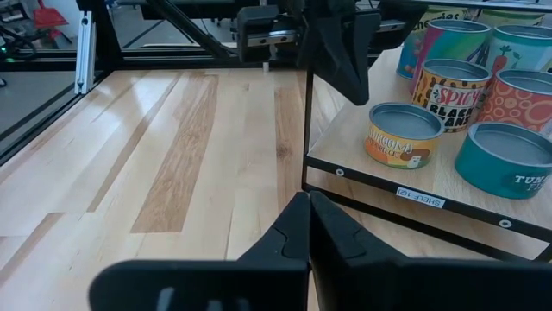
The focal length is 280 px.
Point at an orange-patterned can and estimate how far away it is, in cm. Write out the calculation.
Position in the image: (453, 80)
Edges: (420, 77), (476, 105)
Span in the image = √((476 − 420)² + (105 − 77)²) = 63 px
Physical span ≈ 6.2 cm
Distance from the camera = focal length × physical span ÷ span in the image = 280 × 6.2 ÷ 63 = 27.6 cm
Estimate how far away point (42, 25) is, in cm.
293.0
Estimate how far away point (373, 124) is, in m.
0.258
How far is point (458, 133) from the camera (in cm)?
30.4
